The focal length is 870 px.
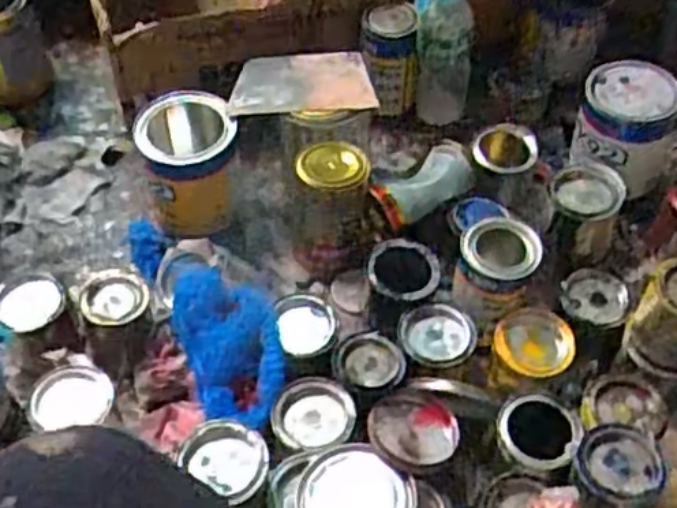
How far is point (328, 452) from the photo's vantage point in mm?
736

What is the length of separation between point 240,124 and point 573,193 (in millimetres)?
353

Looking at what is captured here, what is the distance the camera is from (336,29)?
1.094m

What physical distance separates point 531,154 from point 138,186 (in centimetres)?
45.8

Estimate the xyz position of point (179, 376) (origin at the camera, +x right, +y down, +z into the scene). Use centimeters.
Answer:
(-15.0, 11.5, 81.9)

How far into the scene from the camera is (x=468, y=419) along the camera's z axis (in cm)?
79.7

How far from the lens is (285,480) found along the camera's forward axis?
731mm

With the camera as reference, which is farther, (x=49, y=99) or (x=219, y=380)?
(x=49, y=99)

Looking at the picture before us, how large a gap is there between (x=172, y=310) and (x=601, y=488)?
42.2cm

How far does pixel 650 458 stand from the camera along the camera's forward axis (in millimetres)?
702

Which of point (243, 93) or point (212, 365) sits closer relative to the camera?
point (212, 365)

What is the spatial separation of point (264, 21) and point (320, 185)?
301 millimetres

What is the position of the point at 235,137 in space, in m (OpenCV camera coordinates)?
(-0.109, -0.124, 0.921)

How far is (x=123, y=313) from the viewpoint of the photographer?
826 mm

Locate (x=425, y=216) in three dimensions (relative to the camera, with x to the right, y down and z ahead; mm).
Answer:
(93, -40, 933)

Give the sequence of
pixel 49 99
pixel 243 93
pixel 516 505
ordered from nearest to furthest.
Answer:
pixel 516 505, pixel 243 93, pixel 49 99

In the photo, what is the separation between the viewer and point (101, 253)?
95.3 cm

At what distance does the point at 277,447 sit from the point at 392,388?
0.376ft

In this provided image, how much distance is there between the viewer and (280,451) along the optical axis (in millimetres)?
754

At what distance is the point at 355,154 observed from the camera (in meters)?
0.860

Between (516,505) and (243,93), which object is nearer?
(516,505)

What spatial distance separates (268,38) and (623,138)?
1.448 feet

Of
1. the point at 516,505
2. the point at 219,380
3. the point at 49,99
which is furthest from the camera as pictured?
the point at 49,99
